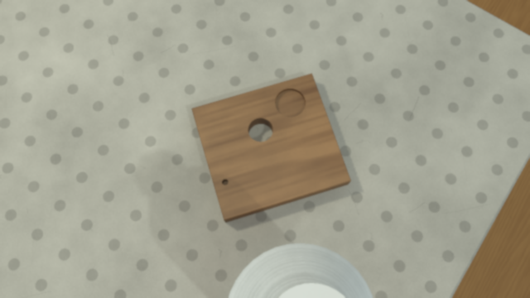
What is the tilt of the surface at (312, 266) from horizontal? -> 62°
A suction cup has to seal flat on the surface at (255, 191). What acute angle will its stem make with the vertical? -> 0°
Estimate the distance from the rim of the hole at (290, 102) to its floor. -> 3 millimetres
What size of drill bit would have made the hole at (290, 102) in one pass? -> 21 millimetres
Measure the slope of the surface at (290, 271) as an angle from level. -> 62°
